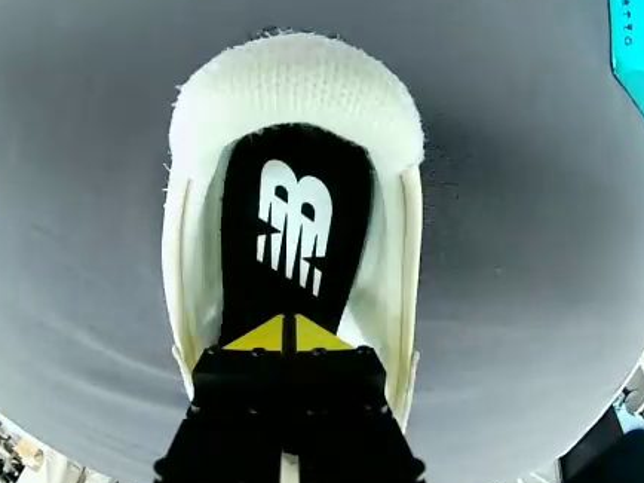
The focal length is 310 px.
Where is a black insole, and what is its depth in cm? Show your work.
Location: (296, 193)
Endpoints: (221, 234), (365, 236)
Span in pixels = sqrt((365 - 221)**2 + (236 - 234)**2) = 144 px
Real span ~ 5.9 cm
Depth = focal length * real span / span in pixels = 310 * 5.9 / 144 = 12.7 cm
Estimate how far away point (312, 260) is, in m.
0.129
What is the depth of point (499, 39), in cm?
13.7
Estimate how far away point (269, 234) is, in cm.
12.6
